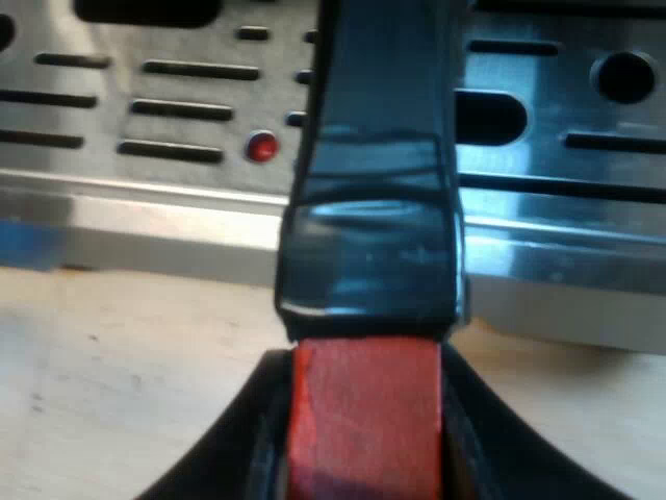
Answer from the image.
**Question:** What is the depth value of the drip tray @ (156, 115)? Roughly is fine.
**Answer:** 22 centimetres

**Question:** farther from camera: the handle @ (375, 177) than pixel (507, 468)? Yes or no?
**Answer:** yes

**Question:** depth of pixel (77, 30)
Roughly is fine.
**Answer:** 23 centimetres

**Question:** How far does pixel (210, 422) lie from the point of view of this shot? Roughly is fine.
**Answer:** 24 centimetres

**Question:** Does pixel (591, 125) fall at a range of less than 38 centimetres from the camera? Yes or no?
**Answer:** yes

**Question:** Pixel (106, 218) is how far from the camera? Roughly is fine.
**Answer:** 21 centimetres

